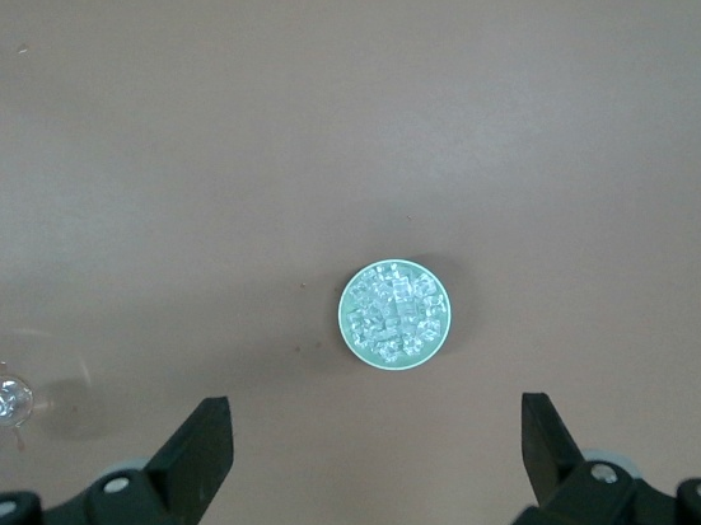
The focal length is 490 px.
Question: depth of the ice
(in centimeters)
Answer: 60 cm.

